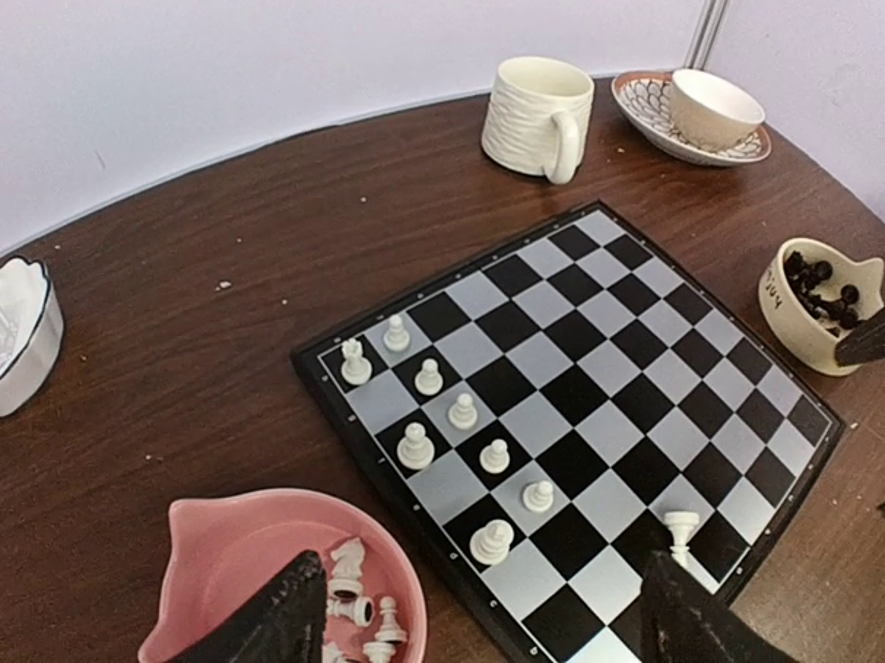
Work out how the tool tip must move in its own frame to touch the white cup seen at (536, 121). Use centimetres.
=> right: 4.3 centimetres / up: 8.4 centimetres / forward: 37.2 centimetres
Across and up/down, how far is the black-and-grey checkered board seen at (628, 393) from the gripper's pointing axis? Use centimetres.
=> right: 8.9 centimetres / down: 7.3 centimetres
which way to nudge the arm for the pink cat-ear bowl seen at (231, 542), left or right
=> left
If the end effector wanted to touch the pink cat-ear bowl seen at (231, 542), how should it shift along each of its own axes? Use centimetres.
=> left: 13.1 centimetres / down: 10.4 centimetres / forward: 8.6 centimetres
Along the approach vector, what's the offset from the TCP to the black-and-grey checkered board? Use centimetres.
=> about 18.9 centimetres
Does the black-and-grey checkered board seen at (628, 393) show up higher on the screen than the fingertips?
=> yes
